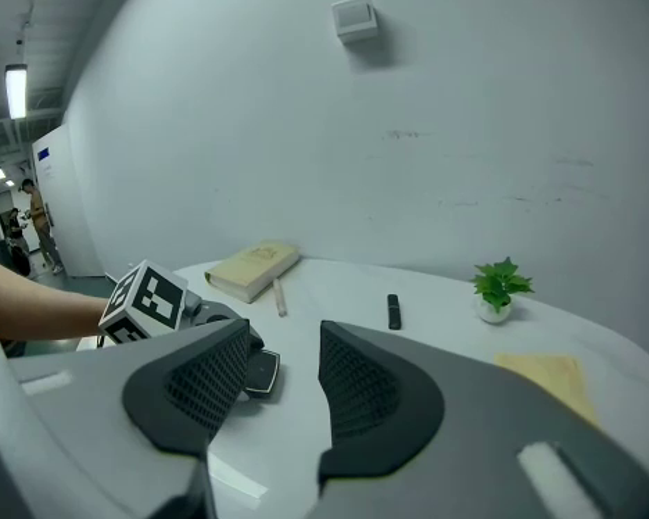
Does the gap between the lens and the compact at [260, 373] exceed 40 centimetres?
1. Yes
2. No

2

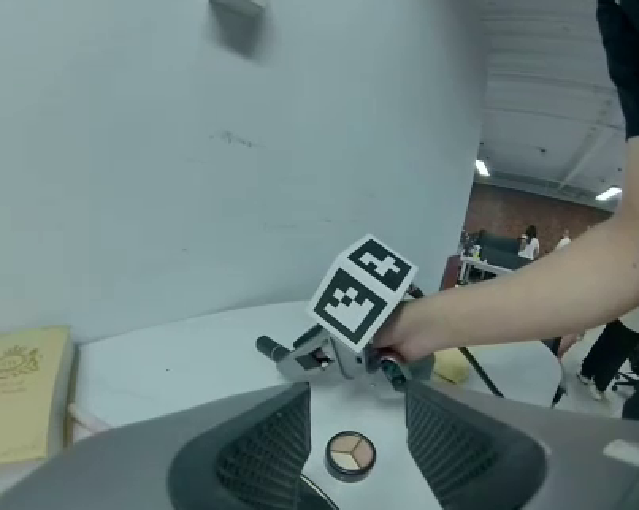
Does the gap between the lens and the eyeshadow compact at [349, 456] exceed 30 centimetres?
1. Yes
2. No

2

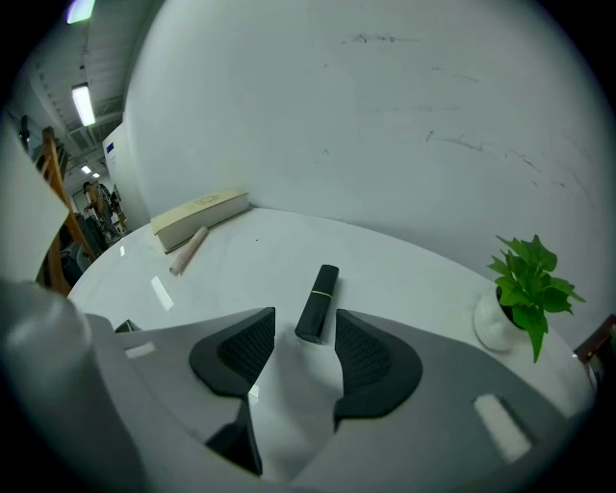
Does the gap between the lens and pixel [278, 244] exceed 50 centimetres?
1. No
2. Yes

1

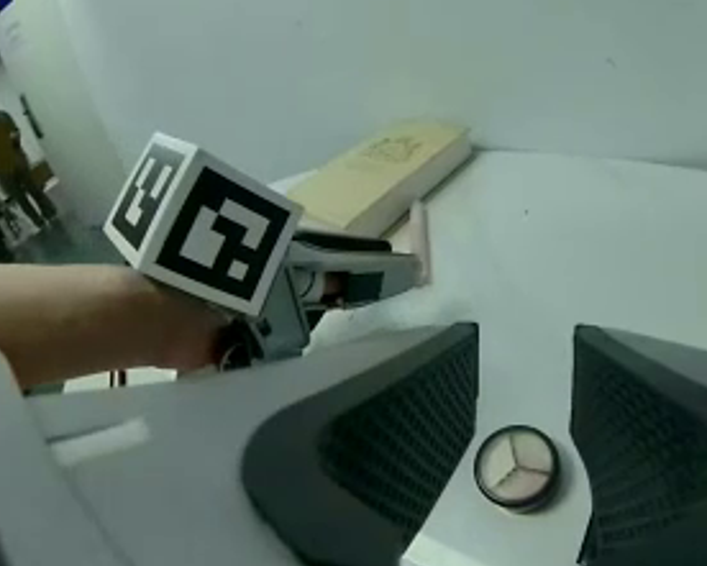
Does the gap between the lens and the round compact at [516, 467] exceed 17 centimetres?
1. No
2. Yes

2

